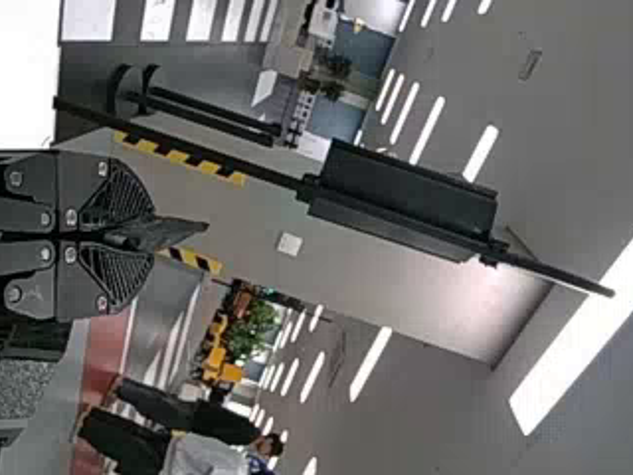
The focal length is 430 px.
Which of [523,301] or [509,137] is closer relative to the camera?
[523,301]

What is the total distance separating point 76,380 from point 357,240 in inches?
105.86

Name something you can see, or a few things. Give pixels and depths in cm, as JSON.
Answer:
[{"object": "pole", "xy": [236, 165], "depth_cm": 162.7}]

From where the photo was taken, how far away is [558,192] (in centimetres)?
283.9

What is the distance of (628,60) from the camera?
263.1cm

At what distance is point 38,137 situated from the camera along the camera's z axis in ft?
1.720

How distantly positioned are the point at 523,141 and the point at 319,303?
7.196 ft

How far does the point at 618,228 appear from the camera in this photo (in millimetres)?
2258

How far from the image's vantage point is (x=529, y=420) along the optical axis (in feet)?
7.762

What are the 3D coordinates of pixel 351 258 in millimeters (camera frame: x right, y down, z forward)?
(199, 123, 2548)

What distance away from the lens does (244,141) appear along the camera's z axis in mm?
2591

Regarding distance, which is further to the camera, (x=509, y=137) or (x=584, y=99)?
(x=509, y=137)

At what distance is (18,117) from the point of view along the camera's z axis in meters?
0.476

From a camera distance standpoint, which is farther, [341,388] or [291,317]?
[291,317]

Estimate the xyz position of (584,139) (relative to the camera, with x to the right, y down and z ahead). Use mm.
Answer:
(1670, -613, 2764)

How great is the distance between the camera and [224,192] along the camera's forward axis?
7.976 feet

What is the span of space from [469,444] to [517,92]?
2983mm

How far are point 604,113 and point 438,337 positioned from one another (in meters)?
1.684
